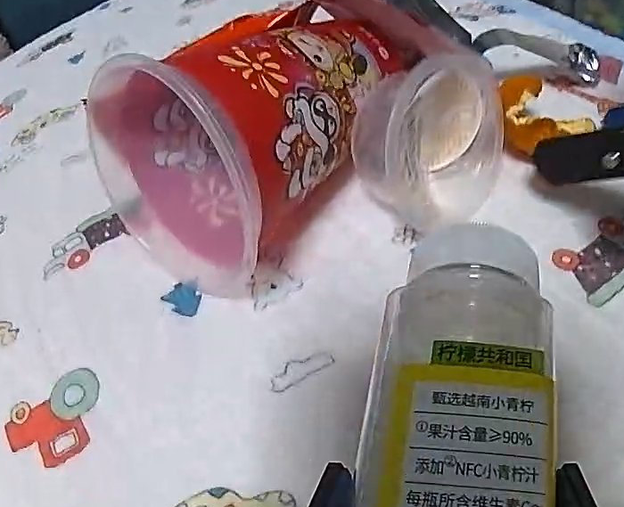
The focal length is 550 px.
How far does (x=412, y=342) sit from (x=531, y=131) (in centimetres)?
15.0

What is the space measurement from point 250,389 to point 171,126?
0.112 meters

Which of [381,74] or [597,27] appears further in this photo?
[597,27]

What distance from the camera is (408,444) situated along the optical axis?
0.310ft

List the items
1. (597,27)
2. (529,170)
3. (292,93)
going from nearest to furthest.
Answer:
(292,93) → (529,170) → (597,27)

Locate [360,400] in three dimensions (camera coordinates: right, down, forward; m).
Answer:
(0.015, 0.046, 0.167)

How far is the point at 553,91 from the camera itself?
264 mm

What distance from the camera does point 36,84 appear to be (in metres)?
0.371

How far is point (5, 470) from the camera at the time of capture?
0.171 m

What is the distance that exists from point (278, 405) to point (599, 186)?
16.2cm

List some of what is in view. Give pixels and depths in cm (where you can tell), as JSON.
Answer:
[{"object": "tipped red printed cup", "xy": [236, 135], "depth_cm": 15.7}, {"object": "small clear lidded cup", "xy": [432, 126]}]

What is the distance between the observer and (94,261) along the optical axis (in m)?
0.229

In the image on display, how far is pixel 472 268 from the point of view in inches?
4.98

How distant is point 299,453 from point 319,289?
62mm

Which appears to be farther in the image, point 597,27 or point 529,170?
point 597,27

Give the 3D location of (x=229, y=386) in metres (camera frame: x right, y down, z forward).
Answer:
(-0.028, 0.043, 0.178)

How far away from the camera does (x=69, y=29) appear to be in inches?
17.14

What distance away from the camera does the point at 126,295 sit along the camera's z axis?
212 mm
